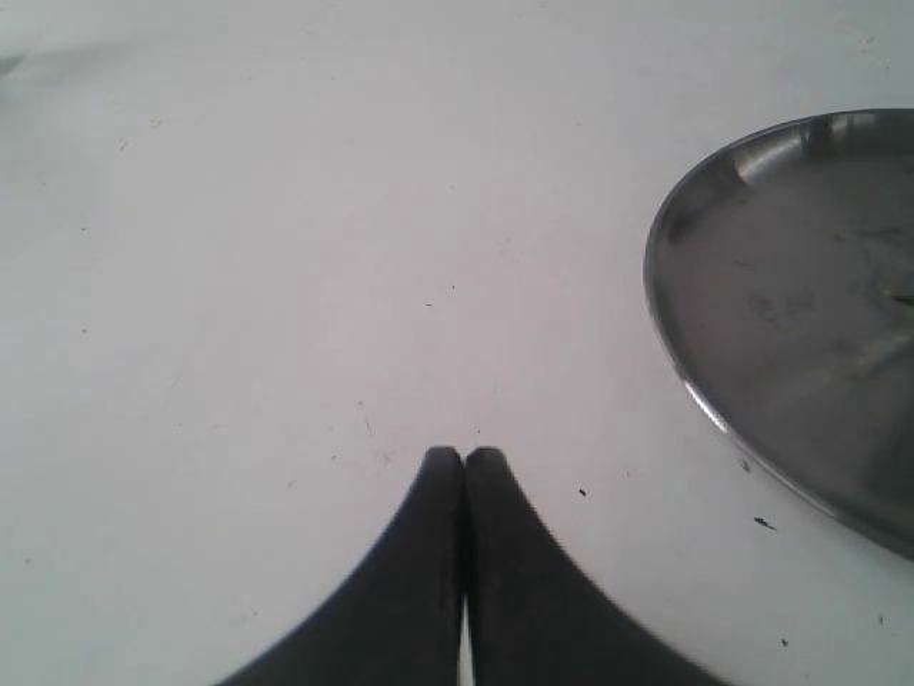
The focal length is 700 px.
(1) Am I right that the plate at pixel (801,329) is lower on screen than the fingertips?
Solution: Nope
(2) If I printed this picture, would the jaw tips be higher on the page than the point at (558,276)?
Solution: Nope
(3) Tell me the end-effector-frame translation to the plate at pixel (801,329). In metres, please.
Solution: Right 0.137 metres / down 0.034 metres / forward 0.162 metres
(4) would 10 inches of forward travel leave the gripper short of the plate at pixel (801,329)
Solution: Nope
